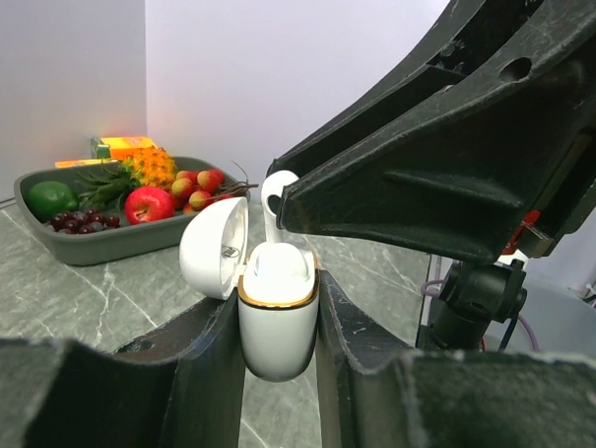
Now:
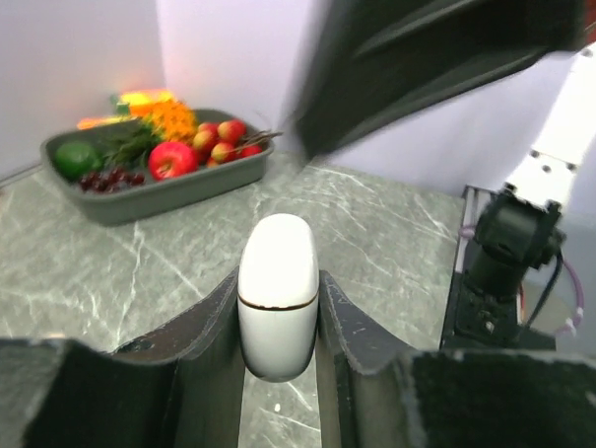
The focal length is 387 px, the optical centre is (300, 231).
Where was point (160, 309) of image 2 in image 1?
hidden
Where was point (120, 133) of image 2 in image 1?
[99, 175]
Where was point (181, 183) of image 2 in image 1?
[157, 227]
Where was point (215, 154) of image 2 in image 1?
[192, 201]
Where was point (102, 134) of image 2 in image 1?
[81, 174]
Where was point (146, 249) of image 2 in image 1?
[116, 291]
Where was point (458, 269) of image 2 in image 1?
[424, 323]
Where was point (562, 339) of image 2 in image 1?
hidden
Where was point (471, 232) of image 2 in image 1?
[435, 289]
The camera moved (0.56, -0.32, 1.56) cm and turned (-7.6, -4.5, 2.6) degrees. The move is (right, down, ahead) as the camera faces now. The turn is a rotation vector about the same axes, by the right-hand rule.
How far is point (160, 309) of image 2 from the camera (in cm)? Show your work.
In image 1: hidden, so can't triangulate
Estimated depth ≈ 44.9 cm
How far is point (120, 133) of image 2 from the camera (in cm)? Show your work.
In image 1: (99, 175)
Lens distortion: small
With the camera's turn undone = (99, 175) rotated by (7.6, 4.5, -2.6) degrees = (128, 133)
Disparity in x = 128 - 120 = 8 px, too small to triangulate
Estimated depth ≈ 70.2 cm
